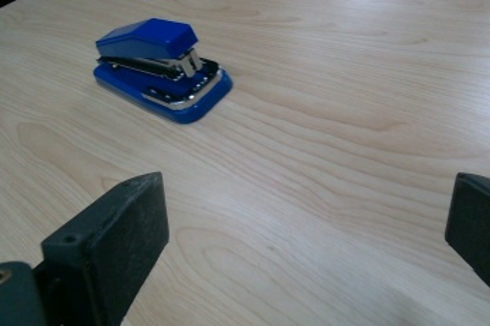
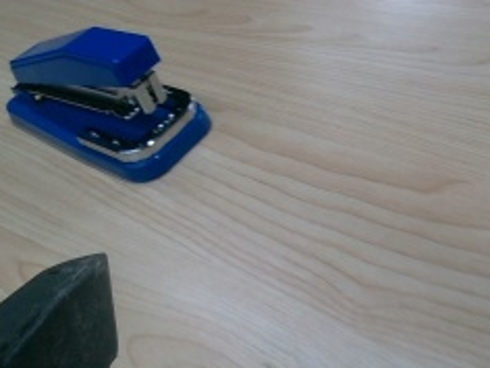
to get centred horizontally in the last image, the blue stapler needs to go right.
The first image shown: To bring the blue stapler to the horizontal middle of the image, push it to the right.
